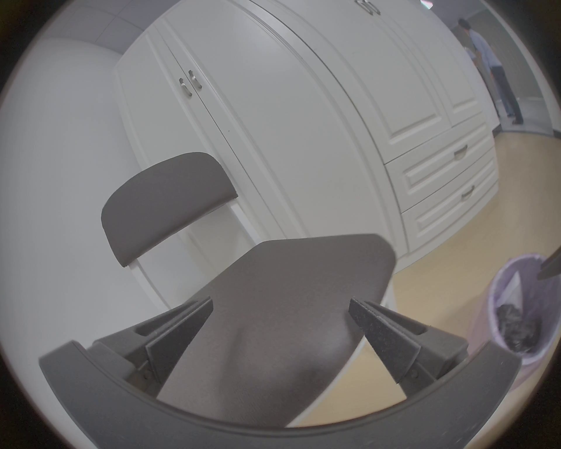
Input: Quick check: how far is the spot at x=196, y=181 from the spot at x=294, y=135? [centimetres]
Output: about 31.5cm
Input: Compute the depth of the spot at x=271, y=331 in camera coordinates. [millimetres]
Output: about 124mm
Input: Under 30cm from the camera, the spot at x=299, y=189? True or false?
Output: false
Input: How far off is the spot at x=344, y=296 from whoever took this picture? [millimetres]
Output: about 119mm
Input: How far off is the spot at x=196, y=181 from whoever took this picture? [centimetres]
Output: about 38.4cm
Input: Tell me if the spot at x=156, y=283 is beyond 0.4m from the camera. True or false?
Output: true
